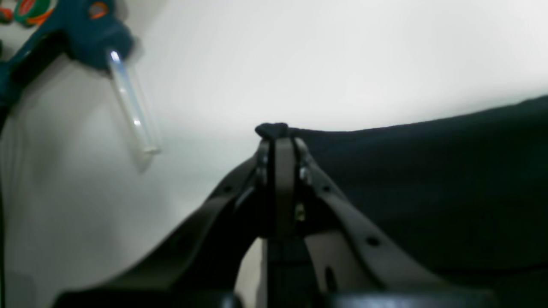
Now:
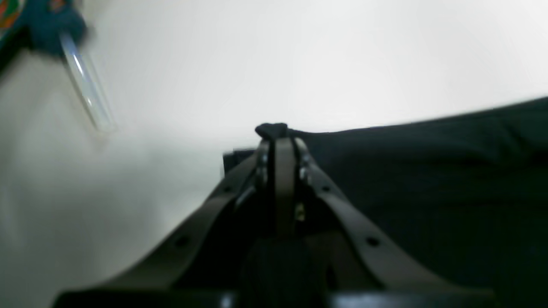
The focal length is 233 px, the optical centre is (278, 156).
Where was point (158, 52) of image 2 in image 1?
[204, 71]
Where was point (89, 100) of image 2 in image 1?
[133, 117]
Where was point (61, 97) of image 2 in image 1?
[106, 112]
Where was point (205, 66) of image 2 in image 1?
[252, 88]
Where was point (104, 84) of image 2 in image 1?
[148, 101]
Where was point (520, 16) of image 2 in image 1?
out of view
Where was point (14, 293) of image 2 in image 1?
out of view
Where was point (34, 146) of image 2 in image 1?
[78, 160]
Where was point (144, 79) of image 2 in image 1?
[188, 99]
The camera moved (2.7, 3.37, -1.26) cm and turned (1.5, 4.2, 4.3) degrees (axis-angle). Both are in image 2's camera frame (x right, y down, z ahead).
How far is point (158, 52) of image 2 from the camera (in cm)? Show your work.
Same point in image 1: (204, 71)
Lens distortion: small
Without the rotation = (204, 71) rotated by (-1.5, -4.2, -4.3) degrees = (179, 82)
Parallax in y = 82 - 52 = 30 px
Pixels from centre = 82 - 156 = -74 px
Depth = (focal length * move down - pixels from centre * move ahead) / parallax = (233 * 3.37 - (-74) * (-1.26)) / 30 = (785.21 - 93.24) / 30 = 691.97 / 30 = 23.1 cm
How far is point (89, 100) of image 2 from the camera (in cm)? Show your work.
Same point in image 1: (133, 117)
Lens distortion: small
Without the rotation = (133, 117) rotated by (-1.5, -4.2, -4.3) degrees = (106, 134)
Parallax in y = 134 - 100 = 34 px
Pixels from centre = 134 - 156 = -22 px
Depth = (focal length * move down - pixels from centre * move ahead) / parallax = (233 * 3.37 - (-22) * (-1.26)) / 34 = (785.21 - 27.72) / 34 = 757.49 / 34 = 22.3 cm
